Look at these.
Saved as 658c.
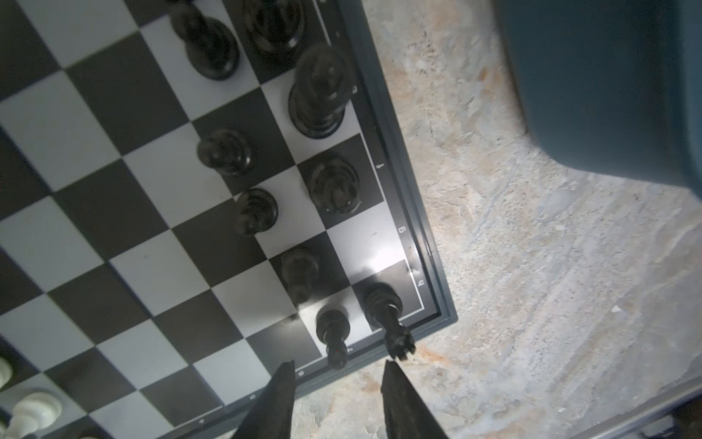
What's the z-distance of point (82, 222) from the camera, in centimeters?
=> 9.2
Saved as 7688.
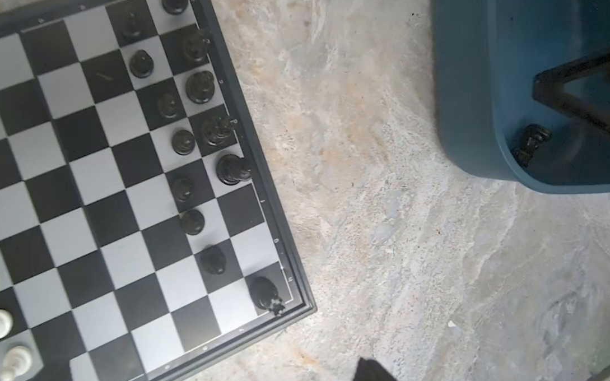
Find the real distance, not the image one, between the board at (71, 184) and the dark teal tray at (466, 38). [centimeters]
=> 29.0
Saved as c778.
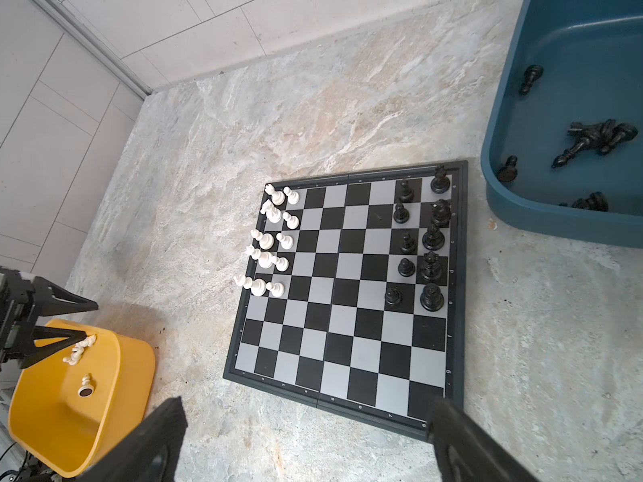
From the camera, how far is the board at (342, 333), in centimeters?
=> 27.6
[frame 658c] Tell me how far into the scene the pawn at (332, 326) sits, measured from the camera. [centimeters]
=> 11.3
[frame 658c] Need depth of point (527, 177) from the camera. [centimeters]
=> 13.0
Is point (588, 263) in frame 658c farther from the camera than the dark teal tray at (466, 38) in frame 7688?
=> No
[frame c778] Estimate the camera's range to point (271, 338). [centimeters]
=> 30.5
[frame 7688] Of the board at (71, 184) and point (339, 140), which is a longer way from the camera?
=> point (339, 140)
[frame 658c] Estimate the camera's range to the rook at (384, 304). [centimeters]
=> 11.0
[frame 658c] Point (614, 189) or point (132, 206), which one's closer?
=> point (132, 206)
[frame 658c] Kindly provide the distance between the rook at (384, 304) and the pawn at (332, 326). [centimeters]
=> 2.5
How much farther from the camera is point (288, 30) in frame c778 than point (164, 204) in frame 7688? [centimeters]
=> 28.8
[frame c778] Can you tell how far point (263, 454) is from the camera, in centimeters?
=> 28.2
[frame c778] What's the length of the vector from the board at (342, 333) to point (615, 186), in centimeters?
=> 26.8
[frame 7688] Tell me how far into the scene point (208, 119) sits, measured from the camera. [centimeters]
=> 24.6
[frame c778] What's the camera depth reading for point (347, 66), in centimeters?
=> 44.5
